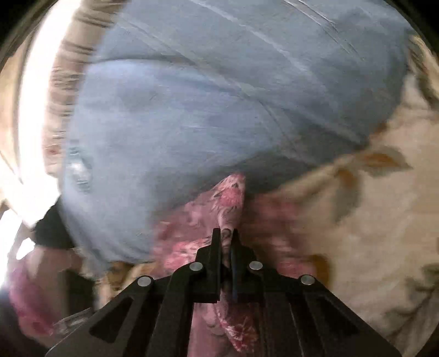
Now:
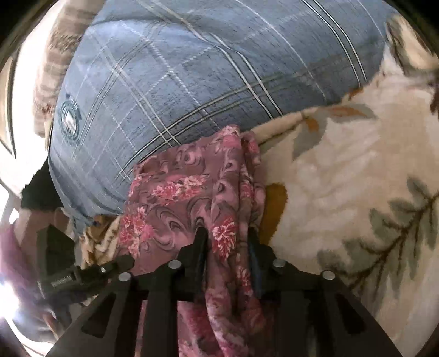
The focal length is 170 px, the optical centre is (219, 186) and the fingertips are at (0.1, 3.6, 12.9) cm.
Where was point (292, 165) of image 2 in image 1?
[335, 233]
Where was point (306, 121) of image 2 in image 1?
[341, 175]
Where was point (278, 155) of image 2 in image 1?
[318, 219]
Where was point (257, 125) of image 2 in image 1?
[287, 180]
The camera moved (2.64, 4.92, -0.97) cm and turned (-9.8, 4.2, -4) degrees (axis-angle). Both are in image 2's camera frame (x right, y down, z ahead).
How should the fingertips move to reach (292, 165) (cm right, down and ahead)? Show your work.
Match in image 1: (335, 233)
Lens distortion: too large to triangulate
Depth ~ 15.3 cm
Right of the camera ~ 7.1 cm
Down from the camera ~ -2.0 cm
From the fingertips = (right, down, depth) - fingertips = (7.1, -2.0, 15.3) - (0.1, 3.6, 12.9) = (7.0, -5.6, 2.4) cm
Is that point where the fingertips would close? no
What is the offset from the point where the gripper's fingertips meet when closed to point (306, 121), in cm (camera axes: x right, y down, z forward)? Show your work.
Match in image 1: (341, 175)
Lens distortion: too large to triangulate
Depth ~ 18.2 cm
Right of the camera ~ 11.0 cm
Down from the camera ~ -8.2 cm
From the fingertips = (right, down, depth) - fingertips = (11.0, -8.2, 18.2) - (0.1, 3.6, 12.9) = (10.9, -11.8, 5.3) cm
Is that point where the fingertips would close? no
